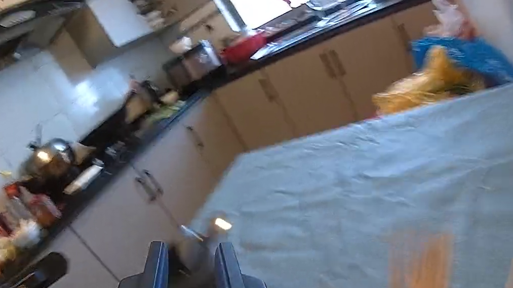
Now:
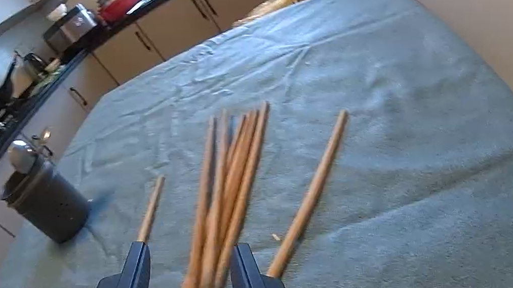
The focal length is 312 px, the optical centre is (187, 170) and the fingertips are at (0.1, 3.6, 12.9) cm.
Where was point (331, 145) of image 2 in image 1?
out of view
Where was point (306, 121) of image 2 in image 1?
[490, 263]
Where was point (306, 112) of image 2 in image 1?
[490, 252]
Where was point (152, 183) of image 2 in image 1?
out of view
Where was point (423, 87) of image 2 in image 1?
out of view
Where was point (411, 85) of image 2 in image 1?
out of view
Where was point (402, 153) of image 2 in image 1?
out of view
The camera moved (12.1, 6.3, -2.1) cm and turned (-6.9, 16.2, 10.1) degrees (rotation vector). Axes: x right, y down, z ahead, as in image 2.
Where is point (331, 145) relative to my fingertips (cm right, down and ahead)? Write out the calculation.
Same point in image 1: out of view, so can't triangulate
Estimated depth: about 24.3 cm
Right of the camera: about 12.2 cm
Down from the camera: about -2.2 cm
Offset = (right, down, depth) - fingertips = (12.2, -2.2, 24.3) - (0.1, 3.6, 12.9) = (12.1, -5.8, 11.4) cm
Would closing now pinch that exact spot? no
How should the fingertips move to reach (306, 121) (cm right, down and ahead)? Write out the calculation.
Same point in image 1: (490, 263)
Lens distortion: too large to triangulate
Estimated depth: about 28.3 cm
Right of the camera: about 11.5 cm
Down from the camera: about -4.8 cm
Offset = (right, down, depth) - fingertips = (11.5, -4.8, 28.3) - (0.1, 3.6, 12.9) = (11.4, -8.4, 15.4) cm
Would closing now pinch that exact spot? no
